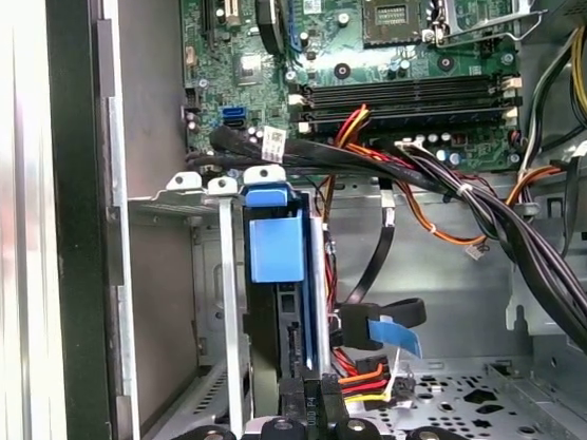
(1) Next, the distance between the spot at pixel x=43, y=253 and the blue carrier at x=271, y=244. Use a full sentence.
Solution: Measured in 3D, the distance from the spot at pixel x=43, y=253 to the blue carrier at x=271, y=244 is 26.3cm.
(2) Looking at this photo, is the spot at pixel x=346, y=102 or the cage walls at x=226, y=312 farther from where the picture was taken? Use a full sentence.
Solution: In this photo, of the spot at pixel x=346, y=102 and the cage walls at x=226, y=312, the more distant one is the spot at pixel x=346, y=102.
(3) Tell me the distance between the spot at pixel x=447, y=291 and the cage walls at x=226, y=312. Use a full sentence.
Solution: Measured point to point, the spot at pixel x=447, y=291 and the cage walls at x=226, y=312 are 20.5cm apart.
